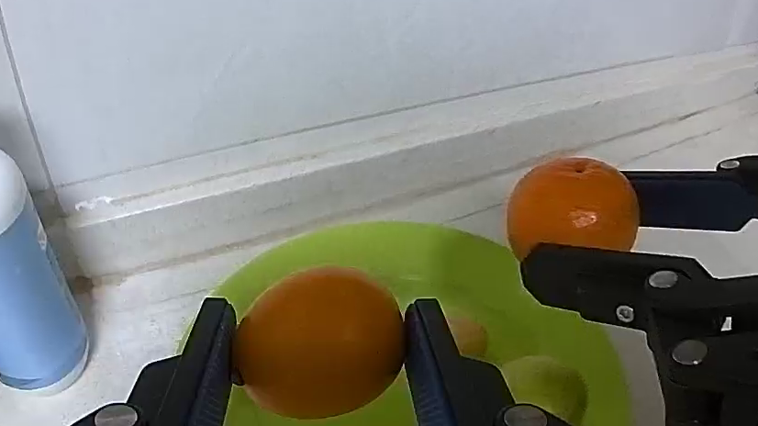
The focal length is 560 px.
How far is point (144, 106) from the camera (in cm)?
29.2
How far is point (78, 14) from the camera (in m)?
0.249
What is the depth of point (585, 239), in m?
0.149
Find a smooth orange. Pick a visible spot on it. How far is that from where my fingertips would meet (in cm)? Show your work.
Where the fingertips would meet: pixel (318, 316), depth ≈ 13.1 cm
Smooth orange: pixel (317, 348), depth ≈ 10.6 cm
Forward = object depth − fingertip depth = 10.6 − 13.1 = -2.5 cm
Right of the fingertips ≈ 0.0 cm
Down from the fingertips ≈ 0.0 cm
Distance = √(forward² + right² + down²) = √((-2.5)² + 0.0² + 0.0²) = 2.5 cm
